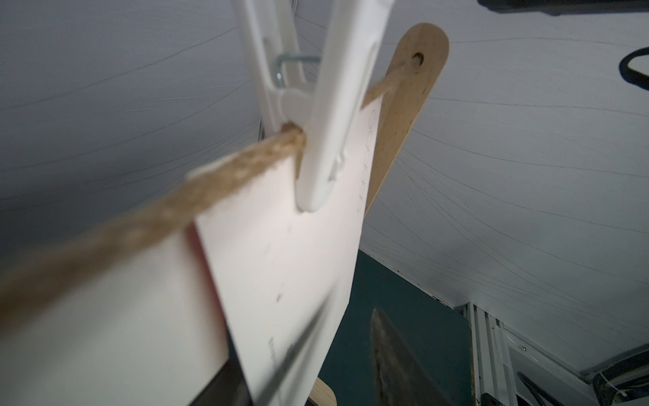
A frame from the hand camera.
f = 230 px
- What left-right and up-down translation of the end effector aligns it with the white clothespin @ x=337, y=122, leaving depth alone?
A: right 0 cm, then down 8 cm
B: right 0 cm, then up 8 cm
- B
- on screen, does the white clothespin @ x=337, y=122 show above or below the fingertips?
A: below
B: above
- B
